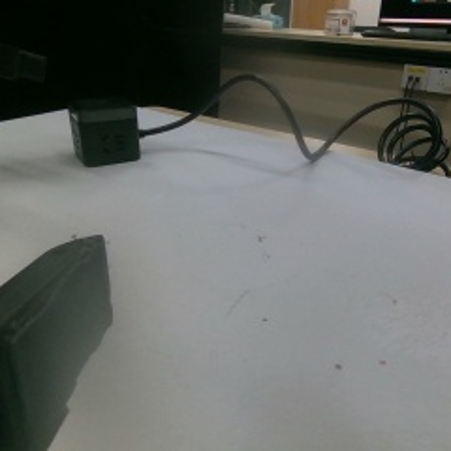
Operator: For someone standing across from the camera and looking straight back at it, is the coil at column 416, row 136 to the right or left of the cube at column 104, row 134?
Robot: left
Operator: Would lifting the cube at column 104, row 134 straight up in the picture leave it on the left side of the image?
Robot: yes
